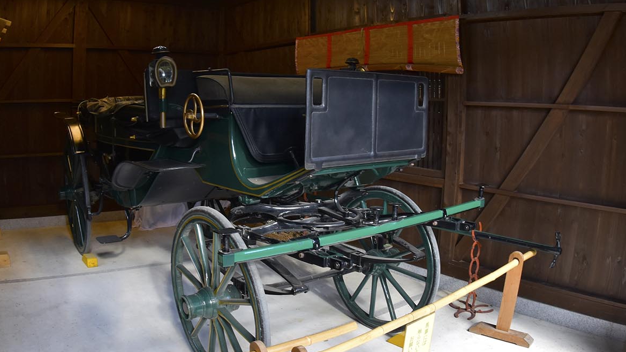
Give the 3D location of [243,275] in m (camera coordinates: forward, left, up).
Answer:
(2.70, 0.37, -0.52)

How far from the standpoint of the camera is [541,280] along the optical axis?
14.3 ft

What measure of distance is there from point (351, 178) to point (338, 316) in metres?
1.15

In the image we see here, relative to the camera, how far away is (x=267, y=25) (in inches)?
259

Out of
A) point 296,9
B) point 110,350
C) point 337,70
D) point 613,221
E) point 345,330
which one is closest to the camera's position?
point 345,330

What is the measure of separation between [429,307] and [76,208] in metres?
3.62

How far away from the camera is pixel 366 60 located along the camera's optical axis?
4993 millimetres

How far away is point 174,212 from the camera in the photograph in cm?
641

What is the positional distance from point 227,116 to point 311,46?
2792 mm

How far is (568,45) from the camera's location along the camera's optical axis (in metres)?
4.08

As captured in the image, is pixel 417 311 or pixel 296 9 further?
pixel 296 9

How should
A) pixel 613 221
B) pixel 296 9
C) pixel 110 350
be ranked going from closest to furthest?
1. pixel 110 350
2. pixel 613 221
3. pixel 296 9

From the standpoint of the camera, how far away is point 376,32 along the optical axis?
4885mm

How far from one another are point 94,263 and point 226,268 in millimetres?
2482

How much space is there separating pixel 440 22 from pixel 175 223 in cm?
389

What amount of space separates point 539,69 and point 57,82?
17.5 feet

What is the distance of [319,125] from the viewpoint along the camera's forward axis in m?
2.76

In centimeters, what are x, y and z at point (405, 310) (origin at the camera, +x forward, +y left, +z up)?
(418, -69, -103)

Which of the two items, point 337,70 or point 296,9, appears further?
point 296,9

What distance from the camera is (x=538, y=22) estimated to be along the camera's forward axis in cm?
420

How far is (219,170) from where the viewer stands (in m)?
3.22

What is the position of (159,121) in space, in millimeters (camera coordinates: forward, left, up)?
(3454, 1057, 376)
